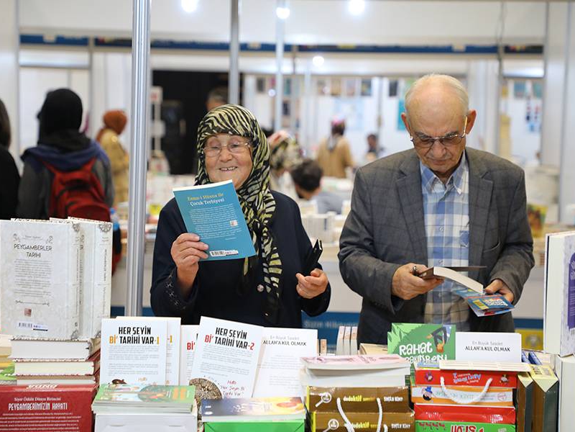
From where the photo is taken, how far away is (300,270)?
2211 millimetres

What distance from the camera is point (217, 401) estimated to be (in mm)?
1766

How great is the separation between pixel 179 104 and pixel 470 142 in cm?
645

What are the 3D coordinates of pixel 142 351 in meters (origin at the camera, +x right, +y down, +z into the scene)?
(-0.35, 0.33, 1.81)

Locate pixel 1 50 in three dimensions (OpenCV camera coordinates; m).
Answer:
(-2.57, -1.48, 6.64)

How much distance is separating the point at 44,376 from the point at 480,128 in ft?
32.5

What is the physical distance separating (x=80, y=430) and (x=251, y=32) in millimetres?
5657

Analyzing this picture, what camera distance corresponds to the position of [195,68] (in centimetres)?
1146

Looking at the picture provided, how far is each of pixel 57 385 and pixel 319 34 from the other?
6.20m

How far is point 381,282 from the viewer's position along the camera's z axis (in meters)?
2.24

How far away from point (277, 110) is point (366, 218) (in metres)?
4.03

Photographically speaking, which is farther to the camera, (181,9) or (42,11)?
(42,11)

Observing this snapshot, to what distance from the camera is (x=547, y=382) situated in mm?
1787

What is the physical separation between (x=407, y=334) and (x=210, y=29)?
18.3 feet

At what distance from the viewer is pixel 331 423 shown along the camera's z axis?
5.48 ft

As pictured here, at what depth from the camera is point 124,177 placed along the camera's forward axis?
22.6 ft

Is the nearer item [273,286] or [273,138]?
[273,286]

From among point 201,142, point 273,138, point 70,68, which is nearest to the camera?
point 201,142

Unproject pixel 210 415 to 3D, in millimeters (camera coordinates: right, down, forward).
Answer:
(-175, 450, 1674)

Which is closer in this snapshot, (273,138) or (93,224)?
(93,224)

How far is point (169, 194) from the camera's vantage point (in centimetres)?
654

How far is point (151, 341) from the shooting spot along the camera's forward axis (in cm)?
181

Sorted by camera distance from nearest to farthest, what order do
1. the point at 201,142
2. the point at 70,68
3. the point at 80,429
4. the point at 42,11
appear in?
the point at 80,429 → the point at 201,142 → the point at 42,11 → the point at 70,68
